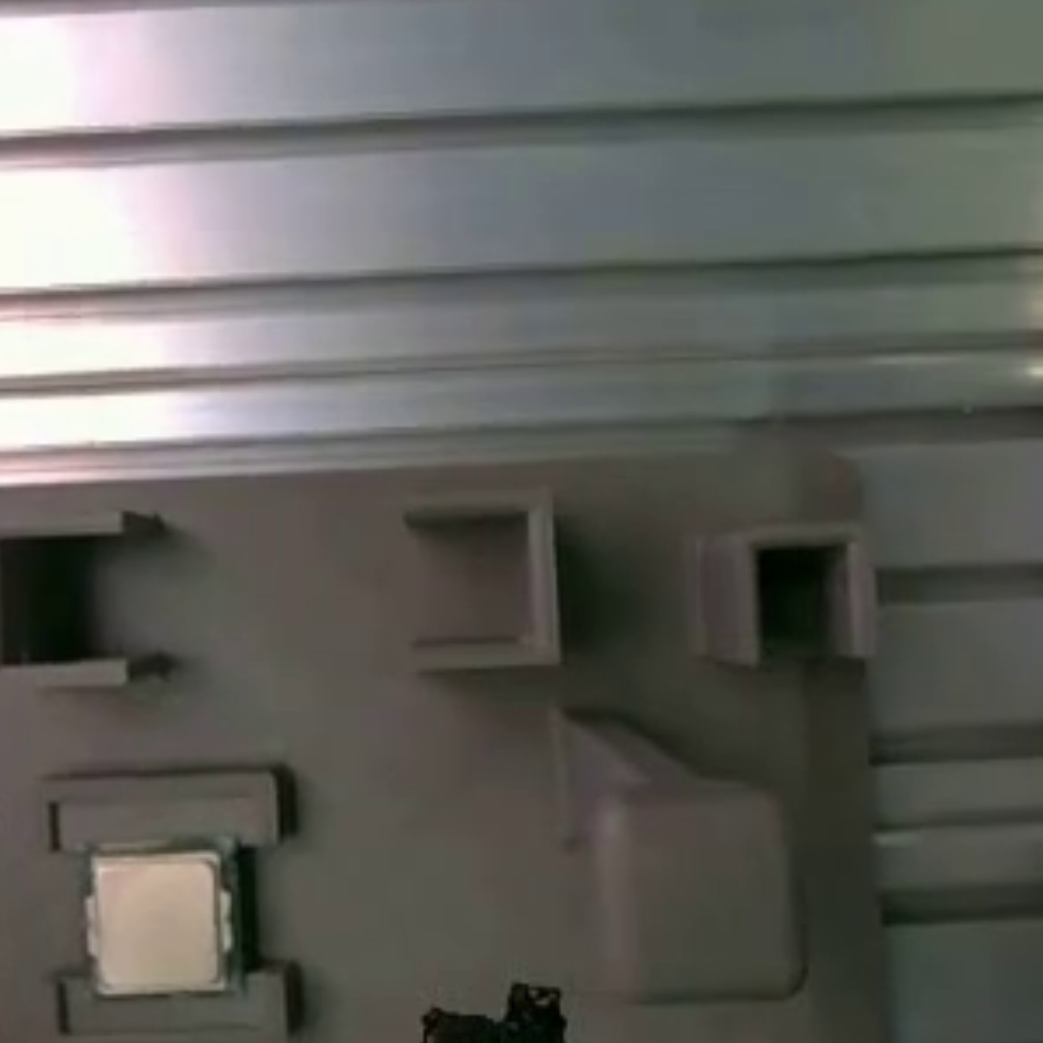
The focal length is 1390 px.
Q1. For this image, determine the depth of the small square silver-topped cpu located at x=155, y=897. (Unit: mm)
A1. 325 mm

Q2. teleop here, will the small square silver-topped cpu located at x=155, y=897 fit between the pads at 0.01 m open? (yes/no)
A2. no

